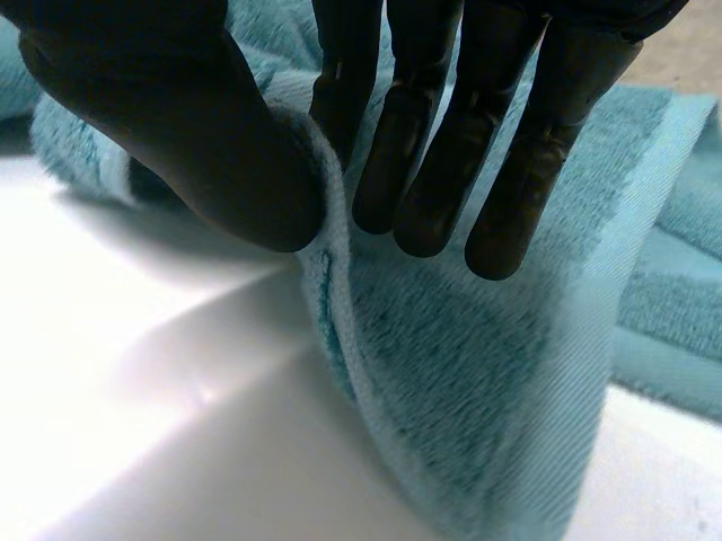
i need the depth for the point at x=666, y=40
I'd say 0.505 metres.
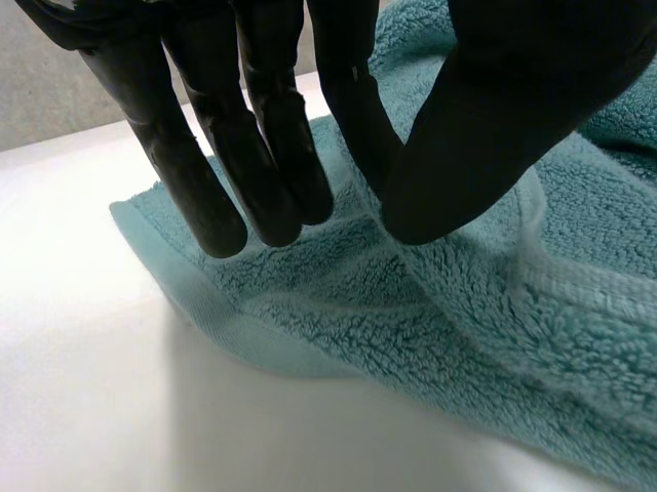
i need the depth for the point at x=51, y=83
I'd say 0.577 metres.
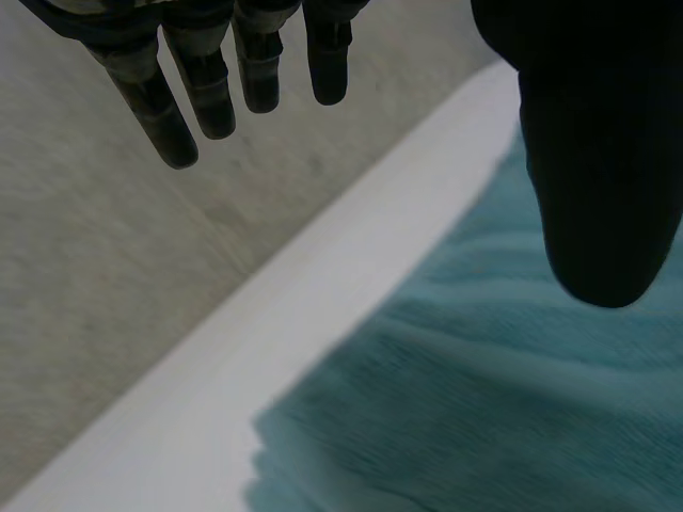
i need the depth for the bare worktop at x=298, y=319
I'd say 0.430 metres.
